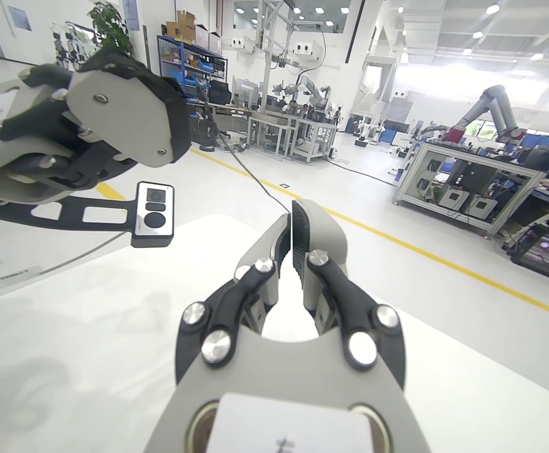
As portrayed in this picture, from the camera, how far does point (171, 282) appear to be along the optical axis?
0.347 metres

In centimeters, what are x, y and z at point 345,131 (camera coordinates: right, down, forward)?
(180.1, -266.1, 625.8)

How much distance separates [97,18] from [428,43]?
7282mm

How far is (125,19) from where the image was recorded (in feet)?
11.865

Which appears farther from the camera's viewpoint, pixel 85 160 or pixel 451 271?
pixel 451 271

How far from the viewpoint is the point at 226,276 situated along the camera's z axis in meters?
0.383

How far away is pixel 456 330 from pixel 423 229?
1.369 m

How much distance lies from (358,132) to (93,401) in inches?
277.33

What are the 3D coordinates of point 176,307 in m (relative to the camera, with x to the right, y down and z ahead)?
(-0.187, 0.155, 0.310)

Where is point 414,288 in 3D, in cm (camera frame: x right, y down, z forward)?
(92.9, 57.3, 143.1)

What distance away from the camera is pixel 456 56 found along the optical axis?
4.852 meters

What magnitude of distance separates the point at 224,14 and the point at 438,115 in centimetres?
657.6

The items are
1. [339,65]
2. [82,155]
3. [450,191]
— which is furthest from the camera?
[339,65]

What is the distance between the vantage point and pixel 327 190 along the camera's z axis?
2837mm

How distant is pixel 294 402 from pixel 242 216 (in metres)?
1.800

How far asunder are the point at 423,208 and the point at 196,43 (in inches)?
200.18

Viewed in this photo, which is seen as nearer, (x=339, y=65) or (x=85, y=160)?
(x=85, y=160)

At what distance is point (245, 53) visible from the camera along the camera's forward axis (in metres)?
5.038

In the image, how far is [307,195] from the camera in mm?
2534

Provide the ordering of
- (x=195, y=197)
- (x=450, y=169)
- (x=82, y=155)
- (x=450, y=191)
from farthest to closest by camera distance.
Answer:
(x=450, y=169) → (x=450, y=191) → (x=195, y=197) → (x=82, y=155)

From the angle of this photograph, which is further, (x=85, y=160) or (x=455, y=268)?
(x=455, y=268)

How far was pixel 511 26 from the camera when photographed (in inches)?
154.90

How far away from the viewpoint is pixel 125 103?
0.336ft
